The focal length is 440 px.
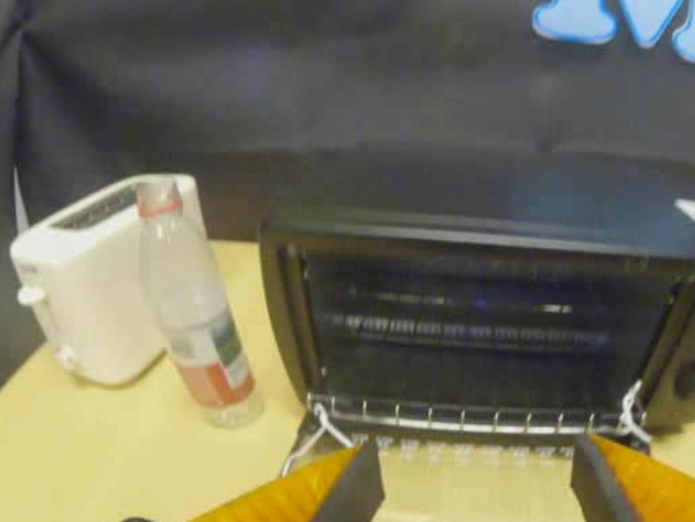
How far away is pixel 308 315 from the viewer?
303mm

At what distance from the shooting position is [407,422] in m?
0.302

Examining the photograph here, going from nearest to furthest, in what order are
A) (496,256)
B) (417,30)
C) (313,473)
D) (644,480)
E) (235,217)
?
(644,480), (313,473), (496,256), (417,30), (235,217)

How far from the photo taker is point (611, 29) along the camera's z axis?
41.9 centimetres

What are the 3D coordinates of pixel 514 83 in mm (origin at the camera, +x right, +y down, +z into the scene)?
(206, -270, 496)

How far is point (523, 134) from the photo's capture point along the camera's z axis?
52.7 centimetres

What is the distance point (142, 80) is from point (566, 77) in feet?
2.096

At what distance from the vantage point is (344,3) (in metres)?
0.486

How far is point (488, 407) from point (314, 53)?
527mm

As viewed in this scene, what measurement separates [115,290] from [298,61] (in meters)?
0.402

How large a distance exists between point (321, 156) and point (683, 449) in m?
0.592

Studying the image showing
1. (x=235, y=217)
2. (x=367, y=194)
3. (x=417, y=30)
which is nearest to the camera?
(x=367, y=194)

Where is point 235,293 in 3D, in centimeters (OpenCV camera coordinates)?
(-15.0, 4.7, 55.9)

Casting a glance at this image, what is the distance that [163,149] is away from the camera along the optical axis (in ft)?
2.143

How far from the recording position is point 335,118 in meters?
0.577

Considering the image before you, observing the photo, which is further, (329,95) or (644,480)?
(329,95)

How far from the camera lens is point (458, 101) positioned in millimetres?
527

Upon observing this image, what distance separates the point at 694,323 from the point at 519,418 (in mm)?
151

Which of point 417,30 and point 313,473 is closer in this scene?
point 313,473

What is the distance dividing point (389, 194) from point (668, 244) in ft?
0.625

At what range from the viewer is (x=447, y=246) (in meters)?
0.237

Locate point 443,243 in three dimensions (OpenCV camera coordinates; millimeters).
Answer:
(53, -11, 238)
